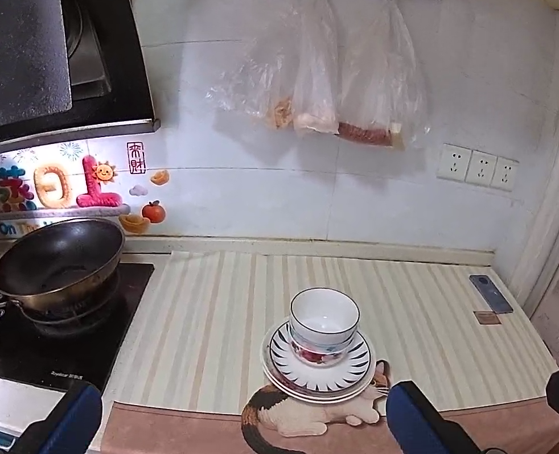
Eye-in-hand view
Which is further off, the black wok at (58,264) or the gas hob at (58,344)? It would be the black wok.
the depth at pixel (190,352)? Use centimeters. I'd say 60.2 cm.
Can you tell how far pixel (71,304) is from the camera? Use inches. 21.9 in or so.
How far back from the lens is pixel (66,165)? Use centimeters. It's 76.3 cm away.
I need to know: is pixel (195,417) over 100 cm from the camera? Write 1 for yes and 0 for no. 0
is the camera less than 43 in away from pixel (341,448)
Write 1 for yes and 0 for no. 1
